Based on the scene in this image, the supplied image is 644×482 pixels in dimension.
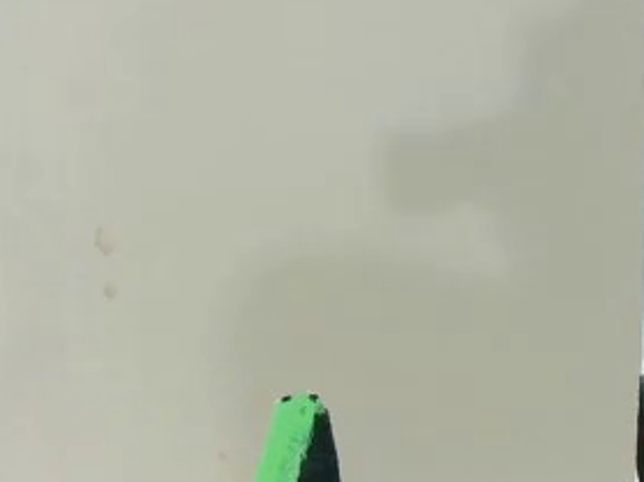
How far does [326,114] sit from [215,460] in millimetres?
163

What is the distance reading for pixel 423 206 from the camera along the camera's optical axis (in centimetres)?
31.7

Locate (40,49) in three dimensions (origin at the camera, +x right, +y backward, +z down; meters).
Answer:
(-0.127, -0.357, -0.084)

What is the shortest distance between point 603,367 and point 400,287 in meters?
0.085

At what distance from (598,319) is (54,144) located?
24.3 centimetres

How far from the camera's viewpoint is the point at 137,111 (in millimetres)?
347

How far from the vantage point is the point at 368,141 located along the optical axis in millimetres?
319

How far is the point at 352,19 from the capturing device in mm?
311

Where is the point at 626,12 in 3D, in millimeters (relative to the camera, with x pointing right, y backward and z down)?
(106, -278, -82)

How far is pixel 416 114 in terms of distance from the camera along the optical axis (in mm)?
310

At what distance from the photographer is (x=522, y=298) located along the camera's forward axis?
1.022 ft

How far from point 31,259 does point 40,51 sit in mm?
95

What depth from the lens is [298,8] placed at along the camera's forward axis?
1.038ft

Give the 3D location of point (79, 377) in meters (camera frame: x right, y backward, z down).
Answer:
(-0.116, -0.386, 0.063)

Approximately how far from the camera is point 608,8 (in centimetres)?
28.0

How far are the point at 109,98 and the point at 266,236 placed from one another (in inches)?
3.59

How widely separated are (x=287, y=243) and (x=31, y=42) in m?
0.149

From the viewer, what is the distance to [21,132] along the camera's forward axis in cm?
36.9
